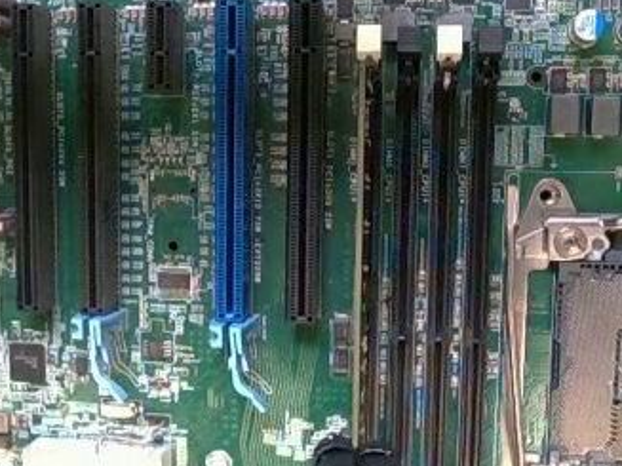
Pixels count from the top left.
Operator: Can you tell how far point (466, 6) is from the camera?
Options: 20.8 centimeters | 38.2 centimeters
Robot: 20.8 centimeters
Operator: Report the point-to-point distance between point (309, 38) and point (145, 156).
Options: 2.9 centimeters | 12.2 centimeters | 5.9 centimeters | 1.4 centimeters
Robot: 5.9 centimeters
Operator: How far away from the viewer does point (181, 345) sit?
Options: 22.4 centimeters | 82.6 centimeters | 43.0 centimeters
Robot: 22.4 centimeters
